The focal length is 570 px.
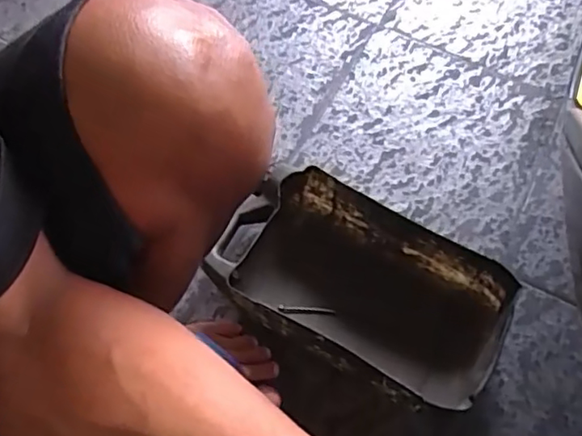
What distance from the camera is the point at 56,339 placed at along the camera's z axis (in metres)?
0.279

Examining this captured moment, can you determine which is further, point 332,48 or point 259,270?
point 332,48

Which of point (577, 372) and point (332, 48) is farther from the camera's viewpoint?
point (332, 48)

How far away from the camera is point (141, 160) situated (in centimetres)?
27.6

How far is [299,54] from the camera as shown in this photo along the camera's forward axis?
33.32 inches

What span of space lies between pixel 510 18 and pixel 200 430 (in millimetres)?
826

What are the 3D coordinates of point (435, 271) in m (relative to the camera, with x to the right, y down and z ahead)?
(0.173, 0.064, 0.682)

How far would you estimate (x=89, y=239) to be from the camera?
29.9cm

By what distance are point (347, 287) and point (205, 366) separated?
1.375 feet

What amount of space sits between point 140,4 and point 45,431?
0.206 m

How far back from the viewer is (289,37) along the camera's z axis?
0.867 m

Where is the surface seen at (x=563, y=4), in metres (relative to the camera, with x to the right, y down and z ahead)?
(0.424, -0.332, 0.885)

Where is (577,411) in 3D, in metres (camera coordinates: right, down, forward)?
(0.314, 0.212, 0.621)

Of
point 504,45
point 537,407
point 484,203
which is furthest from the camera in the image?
point 504,45

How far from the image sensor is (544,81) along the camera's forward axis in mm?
819

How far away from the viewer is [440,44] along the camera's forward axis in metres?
0.849

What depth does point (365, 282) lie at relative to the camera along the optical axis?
68.6 centimetres

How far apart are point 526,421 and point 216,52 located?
54.0 centimetres

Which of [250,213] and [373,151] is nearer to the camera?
[250,213]

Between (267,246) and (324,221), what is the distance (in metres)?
0.080

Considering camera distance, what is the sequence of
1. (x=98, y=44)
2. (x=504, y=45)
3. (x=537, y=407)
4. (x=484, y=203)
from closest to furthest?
(x=98, y=44)
(x=537, y=407)
(x=484, y=203)
(x=504, y=45)

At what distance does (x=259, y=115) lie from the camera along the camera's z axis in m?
0.296

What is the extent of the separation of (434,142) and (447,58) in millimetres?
150
